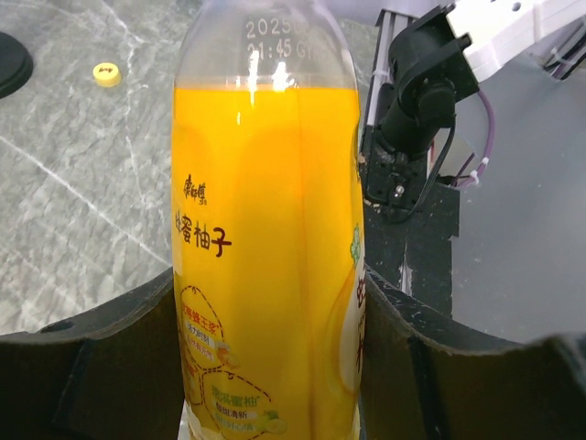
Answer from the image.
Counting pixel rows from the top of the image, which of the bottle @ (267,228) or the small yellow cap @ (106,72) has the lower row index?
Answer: the small yellow cap
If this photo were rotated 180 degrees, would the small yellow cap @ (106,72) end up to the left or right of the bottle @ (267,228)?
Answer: right
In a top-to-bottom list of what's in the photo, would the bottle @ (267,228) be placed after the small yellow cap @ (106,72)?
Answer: yes
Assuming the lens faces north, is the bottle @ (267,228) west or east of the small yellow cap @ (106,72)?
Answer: east
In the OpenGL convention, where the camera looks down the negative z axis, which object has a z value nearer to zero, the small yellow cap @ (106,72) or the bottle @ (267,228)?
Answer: the bottle
